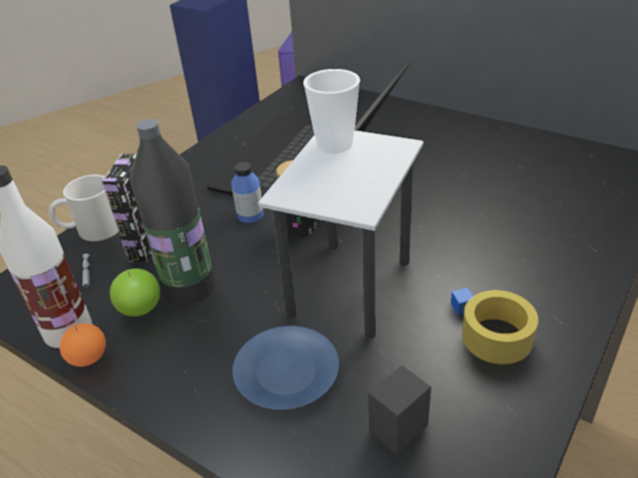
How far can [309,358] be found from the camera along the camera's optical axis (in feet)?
3.005

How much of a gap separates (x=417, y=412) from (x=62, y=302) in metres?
0.540

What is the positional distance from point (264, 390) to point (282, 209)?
10.16 inches

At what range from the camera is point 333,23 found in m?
1.559

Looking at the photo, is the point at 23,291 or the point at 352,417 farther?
the point at 23,291

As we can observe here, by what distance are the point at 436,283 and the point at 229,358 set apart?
14.14 inches

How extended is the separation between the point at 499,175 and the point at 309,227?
42.3 cm

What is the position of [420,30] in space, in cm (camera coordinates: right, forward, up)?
(23.4, 143.6, 48.4)

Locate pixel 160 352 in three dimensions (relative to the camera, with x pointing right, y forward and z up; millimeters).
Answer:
(-242, 948, -173)

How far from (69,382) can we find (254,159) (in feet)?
2.057

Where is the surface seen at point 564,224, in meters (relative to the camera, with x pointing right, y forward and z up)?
(0.448, 1.131, 0.026)

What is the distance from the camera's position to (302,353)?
92.4 centimetres

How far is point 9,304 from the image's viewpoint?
41.50 inches

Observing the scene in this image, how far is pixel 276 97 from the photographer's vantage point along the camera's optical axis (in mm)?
1617

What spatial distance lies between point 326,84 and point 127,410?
55.1 centimetres

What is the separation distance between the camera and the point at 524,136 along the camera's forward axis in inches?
54.42

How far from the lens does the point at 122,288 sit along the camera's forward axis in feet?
3.181

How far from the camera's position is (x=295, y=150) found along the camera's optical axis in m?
1.370

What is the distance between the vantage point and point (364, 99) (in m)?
1.577

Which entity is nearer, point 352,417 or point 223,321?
point 352,417

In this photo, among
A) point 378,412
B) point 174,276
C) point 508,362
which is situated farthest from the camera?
point 174,276

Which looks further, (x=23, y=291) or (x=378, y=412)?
(x=23, y=291)

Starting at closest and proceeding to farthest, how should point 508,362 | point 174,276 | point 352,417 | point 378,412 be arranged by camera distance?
point 378,412, point 352,417, point 508,362, point 174,276
